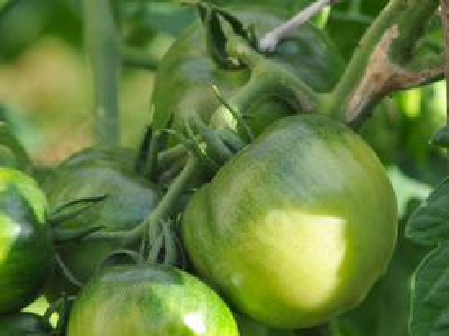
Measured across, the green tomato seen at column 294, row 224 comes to 6.1cm.
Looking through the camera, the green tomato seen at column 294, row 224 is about 40.7cm away.
